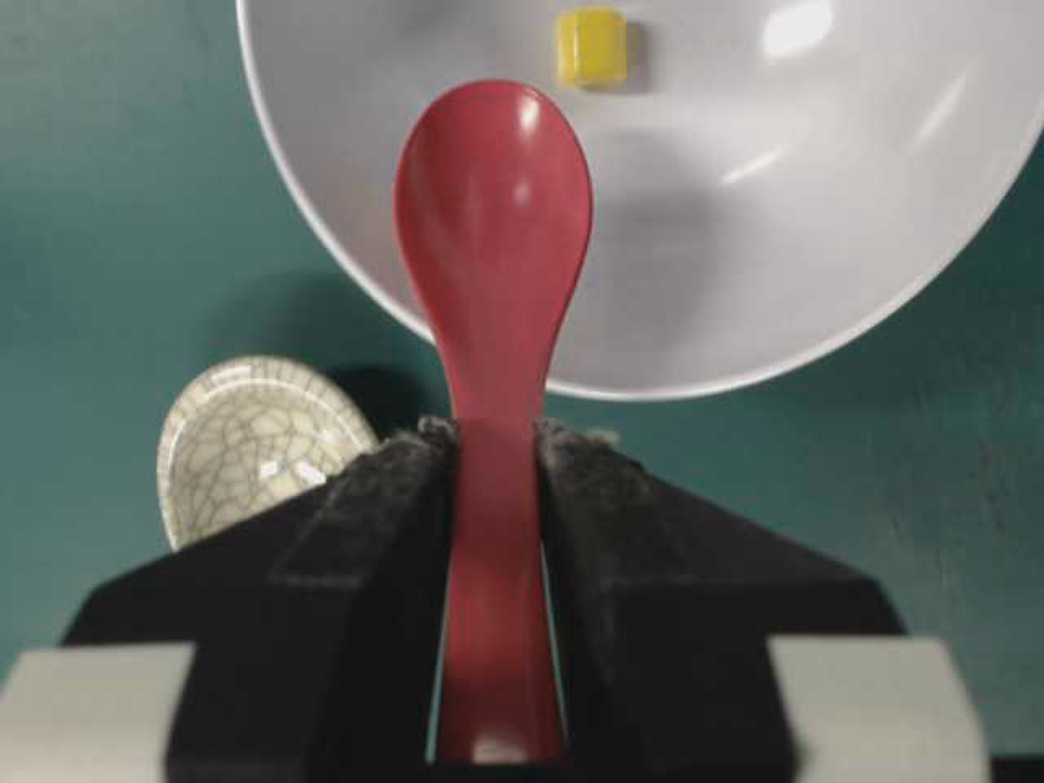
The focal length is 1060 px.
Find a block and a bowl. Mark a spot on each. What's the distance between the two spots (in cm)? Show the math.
Block: at (591, 46), depth ≈ 25.0 cm
Bowl: at (783, 245), depth ≈ 23.8 cm
Gap across the image ≈ 6.5 cm
Depth gap = 25.0 - 23.8 = 1.2 cm
Total distance = sqrt(gap across the image^2 + depth gap^2) = sqrt(6.5^2 + 1.2^2) = 6.6 cm
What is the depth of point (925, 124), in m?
0.22
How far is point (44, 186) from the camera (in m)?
0.30
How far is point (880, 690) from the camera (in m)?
0.07
